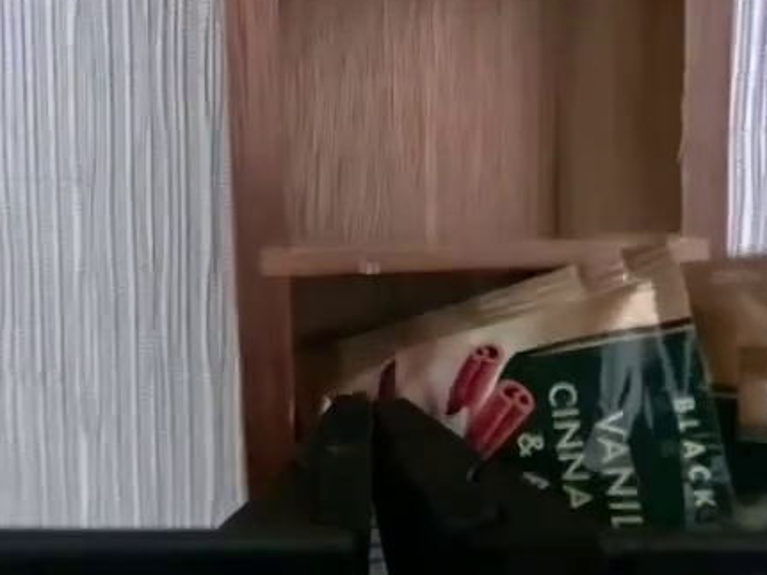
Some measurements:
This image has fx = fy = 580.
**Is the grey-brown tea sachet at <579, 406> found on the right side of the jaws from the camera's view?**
yes

